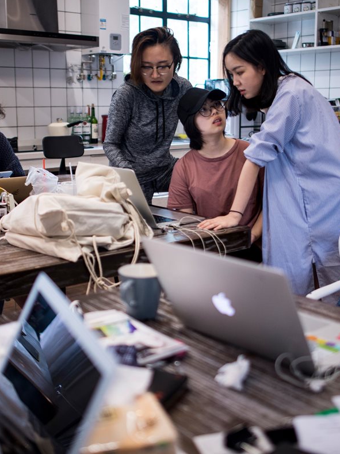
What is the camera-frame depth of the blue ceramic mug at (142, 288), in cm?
115.4
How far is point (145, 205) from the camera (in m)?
1.81
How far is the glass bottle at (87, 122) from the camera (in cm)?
475.8
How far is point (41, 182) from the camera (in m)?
2.18
